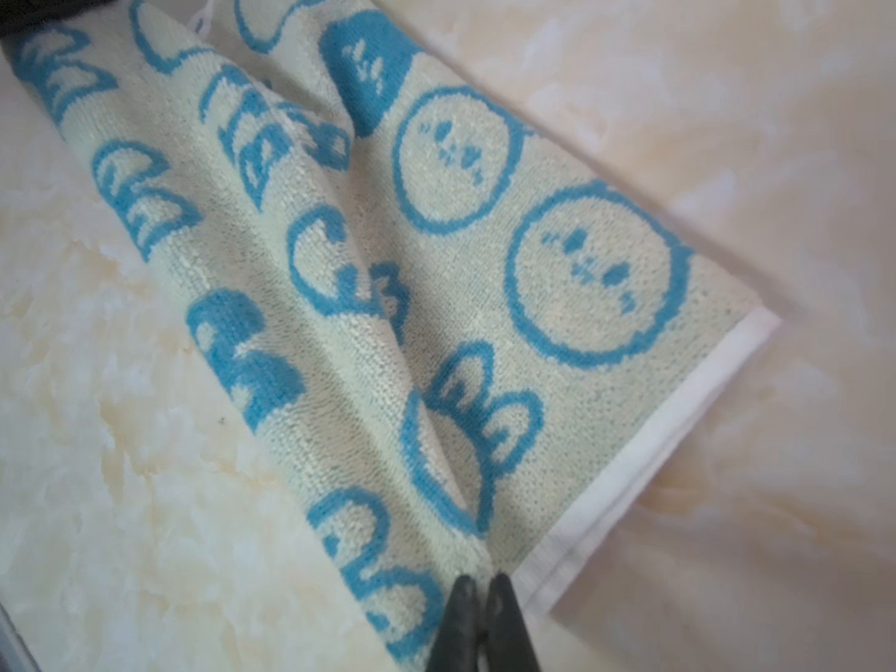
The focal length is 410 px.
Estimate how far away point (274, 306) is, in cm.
13.0
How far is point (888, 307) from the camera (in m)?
0.11
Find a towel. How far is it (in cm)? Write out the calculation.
Pixel: (468, 340)
Opposite edges: (211, 367), (555, 144)
Span in the image = sqrt((555 - 211)^2 + (367 - 144)^2) = 410 px
Real span ≈ 12.3 cm
Distance from the camera = focal length * real span / span in the image = 410 * 12.3 / 410 = 12.3 cm
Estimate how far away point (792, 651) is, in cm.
10.2
